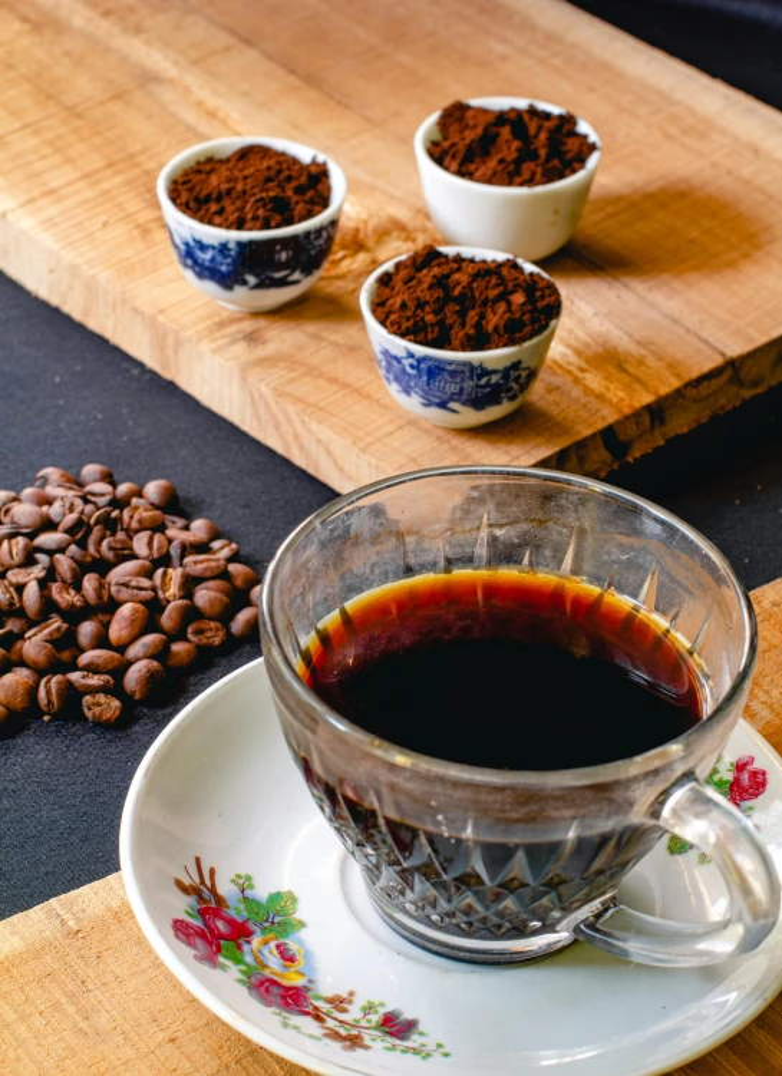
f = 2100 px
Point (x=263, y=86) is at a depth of 73.0cm.
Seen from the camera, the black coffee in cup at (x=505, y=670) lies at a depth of 37.6cm.
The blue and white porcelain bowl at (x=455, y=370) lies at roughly 55.4cm from the camera.
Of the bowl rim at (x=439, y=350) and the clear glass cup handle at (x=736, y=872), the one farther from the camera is the bowl rim.
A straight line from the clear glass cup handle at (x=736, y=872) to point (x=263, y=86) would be 46.9cm long.
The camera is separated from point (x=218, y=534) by 57.5cm.
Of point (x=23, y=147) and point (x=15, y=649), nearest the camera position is point (x=15, y=649).
